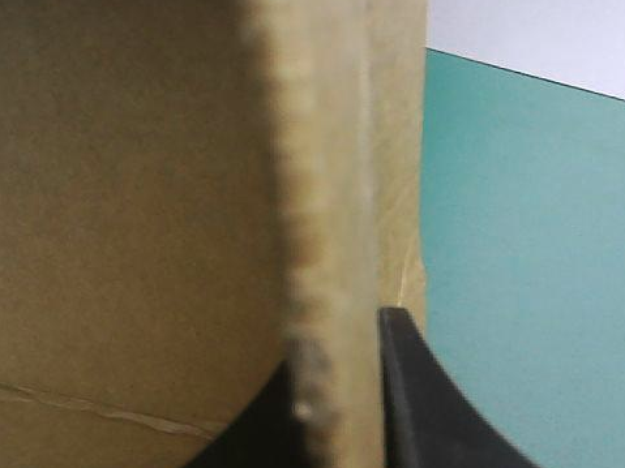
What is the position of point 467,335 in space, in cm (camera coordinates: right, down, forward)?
(10.5, 6.9, 43.8)

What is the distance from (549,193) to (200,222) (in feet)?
1.231

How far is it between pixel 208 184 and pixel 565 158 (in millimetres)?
399

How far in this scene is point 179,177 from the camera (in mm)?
170

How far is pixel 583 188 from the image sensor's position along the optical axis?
1.577 feet

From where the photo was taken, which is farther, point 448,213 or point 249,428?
point 448,213

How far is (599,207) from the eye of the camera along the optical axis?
47.1 centimetres

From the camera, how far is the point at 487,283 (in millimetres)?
454

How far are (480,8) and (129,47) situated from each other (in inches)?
18.81

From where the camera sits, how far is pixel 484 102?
532mm

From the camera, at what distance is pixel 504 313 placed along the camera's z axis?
442 mm

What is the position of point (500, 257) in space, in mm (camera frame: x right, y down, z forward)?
(136, 17, 462)

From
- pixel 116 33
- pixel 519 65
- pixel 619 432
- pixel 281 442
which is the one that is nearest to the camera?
pixel 281 442

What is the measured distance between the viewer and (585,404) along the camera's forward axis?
0.407 metres

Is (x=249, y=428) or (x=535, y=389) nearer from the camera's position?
(x=249, y=428)

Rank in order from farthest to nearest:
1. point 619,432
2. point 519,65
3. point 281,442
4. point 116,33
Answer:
point 519,65 > point 619,432 > point 116,33 > point 281,442

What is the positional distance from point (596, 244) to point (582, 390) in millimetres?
108

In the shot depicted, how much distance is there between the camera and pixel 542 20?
21.68 inches

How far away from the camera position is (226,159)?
0.168 meters

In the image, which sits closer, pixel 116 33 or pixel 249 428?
pixel 249 428

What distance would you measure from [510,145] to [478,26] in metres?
0.130

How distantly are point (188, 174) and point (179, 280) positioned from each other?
0.029 m

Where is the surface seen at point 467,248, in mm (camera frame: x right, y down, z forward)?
(114, 11, 469)
